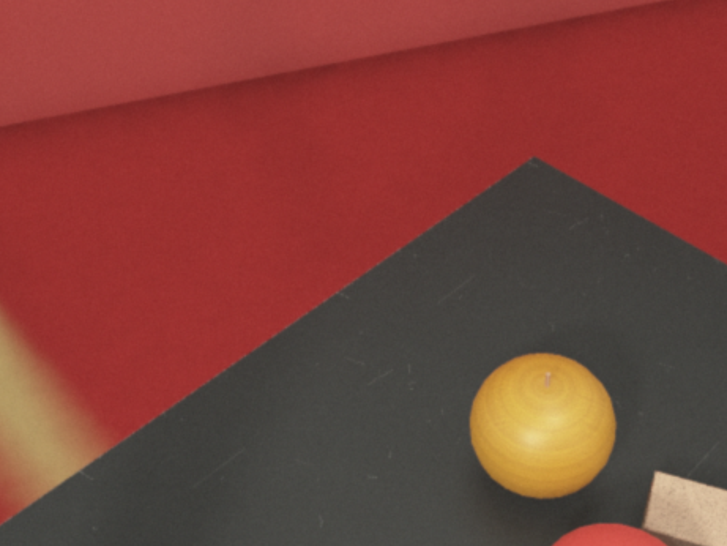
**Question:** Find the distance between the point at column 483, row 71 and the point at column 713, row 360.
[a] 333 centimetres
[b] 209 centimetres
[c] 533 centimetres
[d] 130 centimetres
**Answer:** b

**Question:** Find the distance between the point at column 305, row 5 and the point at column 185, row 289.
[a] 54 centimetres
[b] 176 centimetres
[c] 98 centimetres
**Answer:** c

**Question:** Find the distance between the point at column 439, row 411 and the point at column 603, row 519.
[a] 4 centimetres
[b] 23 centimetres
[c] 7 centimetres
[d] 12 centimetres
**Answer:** d

